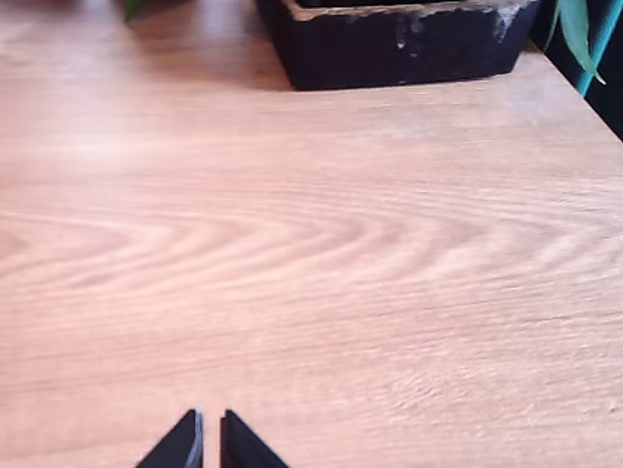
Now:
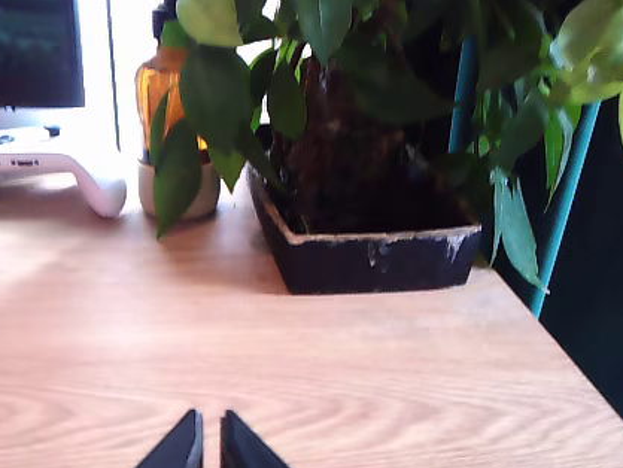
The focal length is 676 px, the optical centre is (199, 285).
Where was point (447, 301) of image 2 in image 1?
[489, 95]
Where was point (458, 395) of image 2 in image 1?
[505, 211]
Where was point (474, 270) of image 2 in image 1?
[523, 54]
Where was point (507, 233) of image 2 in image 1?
[565, 5]
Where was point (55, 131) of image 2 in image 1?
out of view
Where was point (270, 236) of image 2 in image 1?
[268, 15]
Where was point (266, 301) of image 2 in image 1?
[264, 100]
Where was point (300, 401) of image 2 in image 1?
[310, 223]
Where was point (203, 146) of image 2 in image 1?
out of view
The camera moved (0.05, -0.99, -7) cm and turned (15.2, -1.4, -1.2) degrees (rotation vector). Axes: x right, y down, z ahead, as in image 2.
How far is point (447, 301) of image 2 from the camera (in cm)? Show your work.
Same point in image 1: (489, 95)
Lens distortion: small
With the camera's turn undone = (489, 95) rotated by (-15.2, 1.4, 1.2) degrees = (500, 284)
Shift in x = 500 - 447 = 53 px
Pixels from centre = 500 - 199 = 301 px
Depth = (focal length * move right - pixels from centre * move ahead) / shift = (676 * 0.05 - 301 * (-7)) / 53 = (33.8 - (-2107)) / 53 = 2140.8 / 53 = 40.4 cm
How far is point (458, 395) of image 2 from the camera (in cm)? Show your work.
Same point in image 1: (505, 211)
Lens distortion: small
With the camera's turn undone = (505, 211) rotated by (-15.2, 1.4, 1.2) degrees = (527, 398)
Shift in x = 527 - 458 = 69 px
Pixels from centre = 527 - 199 = 328 px
Depth = (focal length * move right - pixels from centre * move ahead) / shift = (676 * 0.05 - 328 * (-7)) / 69 = (33.8 - (-2296)) / 69 = 2329.8 / 69 = 33.8 cm
